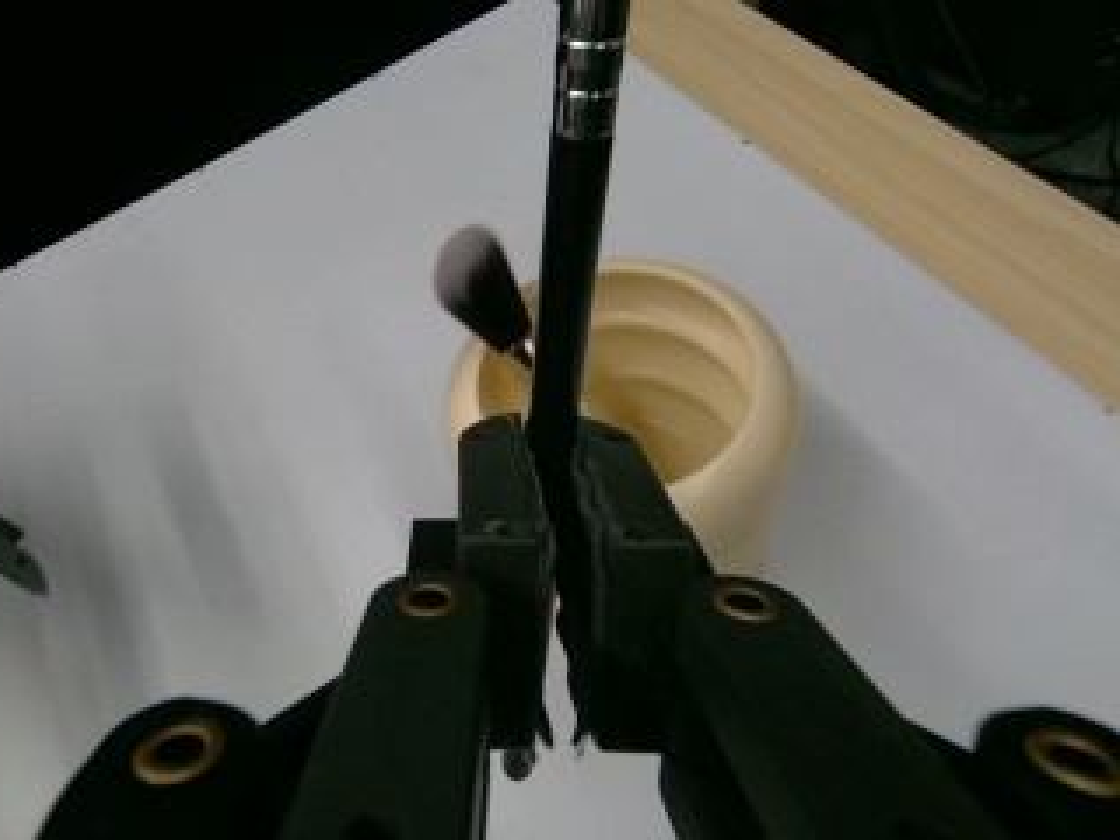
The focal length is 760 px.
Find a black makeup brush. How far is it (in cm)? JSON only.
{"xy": [477, 288], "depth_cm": 21.4}
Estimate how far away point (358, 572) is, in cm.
31.1
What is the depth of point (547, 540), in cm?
7.7
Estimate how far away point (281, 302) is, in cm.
40.2
